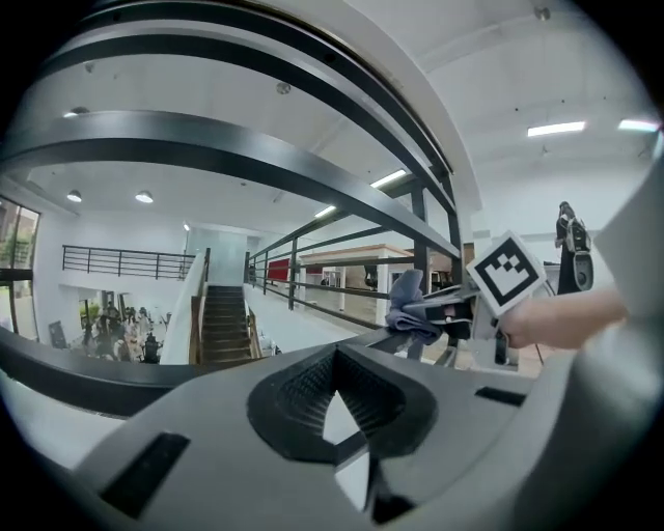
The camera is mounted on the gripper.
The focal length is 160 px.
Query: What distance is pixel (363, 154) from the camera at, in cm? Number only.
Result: 331.1
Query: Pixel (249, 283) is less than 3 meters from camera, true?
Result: No.
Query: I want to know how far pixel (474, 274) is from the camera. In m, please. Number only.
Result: 0.145
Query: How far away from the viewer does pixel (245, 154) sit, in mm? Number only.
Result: 129
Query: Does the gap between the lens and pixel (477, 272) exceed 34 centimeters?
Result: No.
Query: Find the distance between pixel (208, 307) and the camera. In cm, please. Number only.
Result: 387.0
